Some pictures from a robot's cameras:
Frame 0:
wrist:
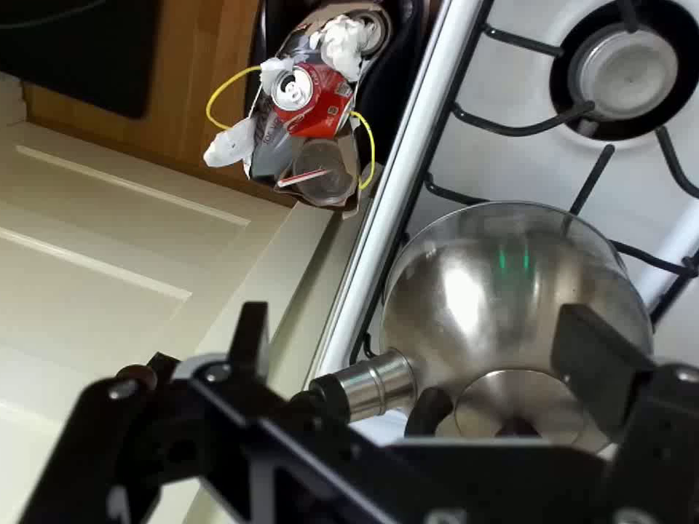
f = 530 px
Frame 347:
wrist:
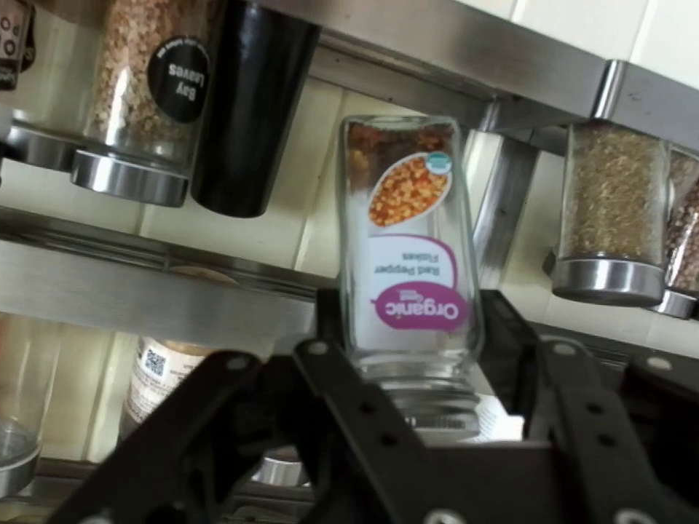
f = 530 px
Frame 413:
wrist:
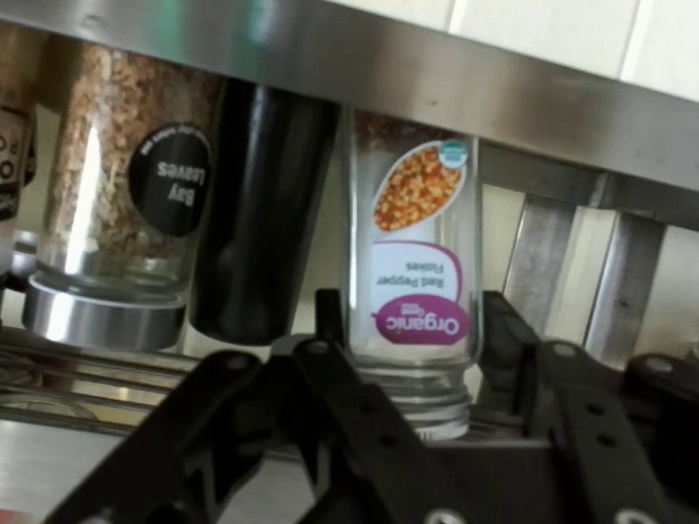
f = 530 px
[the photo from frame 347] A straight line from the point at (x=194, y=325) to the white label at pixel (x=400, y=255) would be 85 mm long.
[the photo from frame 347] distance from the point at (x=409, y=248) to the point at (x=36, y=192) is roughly 189 mm
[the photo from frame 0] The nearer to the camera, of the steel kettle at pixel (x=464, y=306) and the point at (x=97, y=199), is the steel kettle at pixel (x=464, y=306).
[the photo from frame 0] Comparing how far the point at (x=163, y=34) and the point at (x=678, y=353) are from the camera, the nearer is the point at (x=678, y=353).
